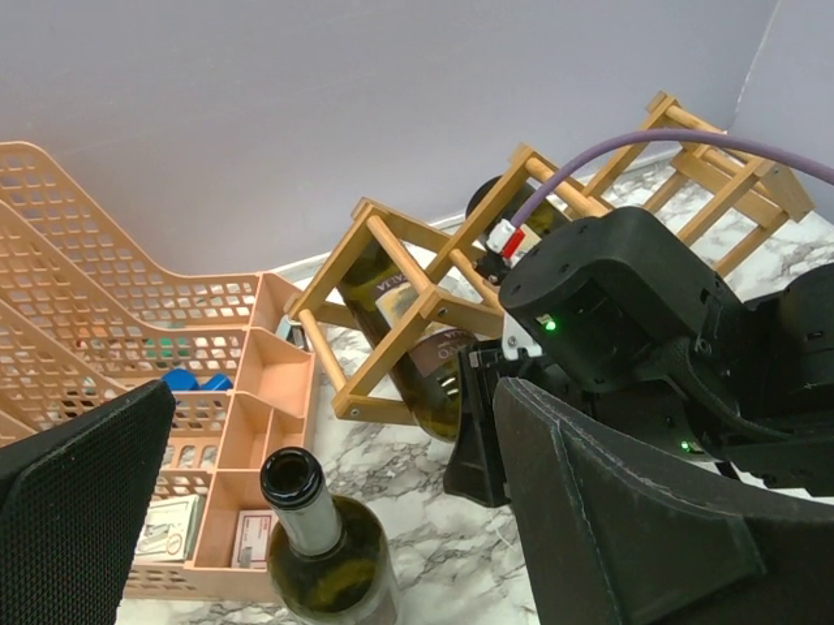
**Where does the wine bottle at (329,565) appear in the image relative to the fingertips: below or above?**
The wine bottle at (329,565) appears below the fingertips in the image.

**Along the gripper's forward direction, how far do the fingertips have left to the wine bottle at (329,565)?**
It's 0.5 in.

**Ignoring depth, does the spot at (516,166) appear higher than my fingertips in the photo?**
Yes.

